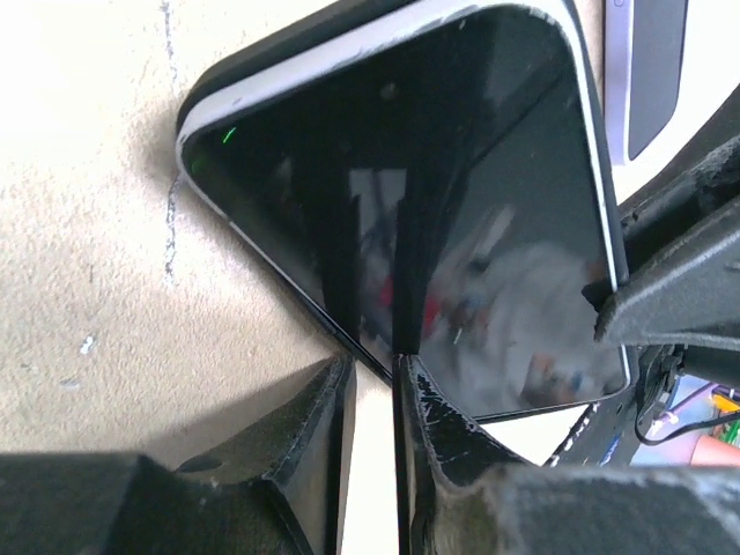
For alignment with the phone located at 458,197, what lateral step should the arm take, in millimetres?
Right: 19 mm.
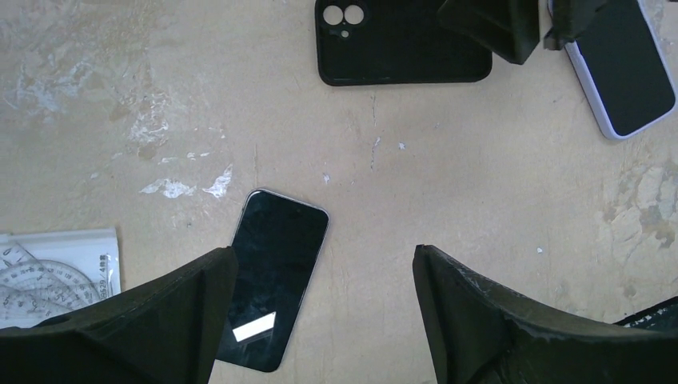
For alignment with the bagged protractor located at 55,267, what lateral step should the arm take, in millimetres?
Left: 216 mm.
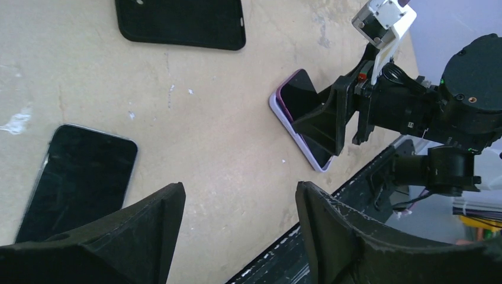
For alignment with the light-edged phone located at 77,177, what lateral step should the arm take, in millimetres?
Left: 148 mm.
